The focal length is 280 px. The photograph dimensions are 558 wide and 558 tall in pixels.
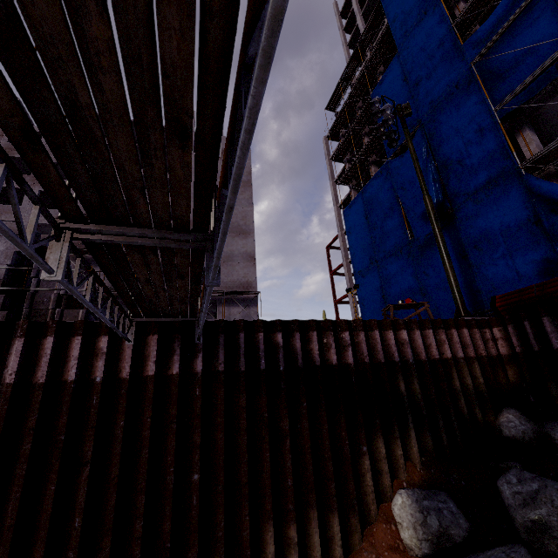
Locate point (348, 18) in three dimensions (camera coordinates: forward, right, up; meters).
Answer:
(44.16, 10.97, 41.19)

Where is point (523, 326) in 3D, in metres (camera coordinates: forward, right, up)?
(8.73, 7.66, -1.49)

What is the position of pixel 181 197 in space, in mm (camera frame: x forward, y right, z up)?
(2471, -861, 722)

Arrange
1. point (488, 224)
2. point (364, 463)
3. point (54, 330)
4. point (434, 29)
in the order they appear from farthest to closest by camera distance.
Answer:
point (434, 29) → point (488, 224) → point (364, 463) → point (54, 330)

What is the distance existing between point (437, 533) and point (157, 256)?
7.15 meters

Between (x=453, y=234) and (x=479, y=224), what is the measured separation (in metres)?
1.73

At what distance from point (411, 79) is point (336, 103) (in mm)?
16278

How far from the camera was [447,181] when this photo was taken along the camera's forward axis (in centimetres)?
1850

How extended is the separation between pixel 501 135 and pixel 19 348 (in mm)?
22027

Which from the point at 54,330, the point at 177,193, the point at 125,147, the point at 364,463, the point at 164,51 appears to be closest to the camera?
the point at 164,51

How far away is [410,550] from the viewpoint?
18.6 feet

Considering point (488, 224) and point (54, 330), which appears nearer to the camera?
point (54, 330)

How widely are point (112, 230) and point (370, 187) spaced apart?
1070 inches

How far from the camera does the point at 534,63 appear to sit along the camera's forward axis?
1445 cm

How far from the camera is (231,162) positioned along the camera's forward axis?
1.81 meters

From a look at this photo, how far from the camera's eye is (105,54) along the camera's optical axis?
4.65ft

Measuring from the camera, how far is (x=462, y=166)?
57.5 ft

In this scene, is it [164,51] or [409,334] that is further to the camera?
[409,334]

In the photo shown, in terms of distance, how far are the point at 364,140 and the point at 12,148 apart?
38.8m

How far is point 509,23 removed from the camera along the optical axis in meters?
15.3

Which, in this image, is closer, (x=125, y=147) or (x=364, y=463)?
(x=125, y=147)

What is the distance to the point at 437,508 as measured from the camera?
18.5 feet

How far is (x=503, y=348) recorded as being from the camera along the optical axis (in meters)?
9.20
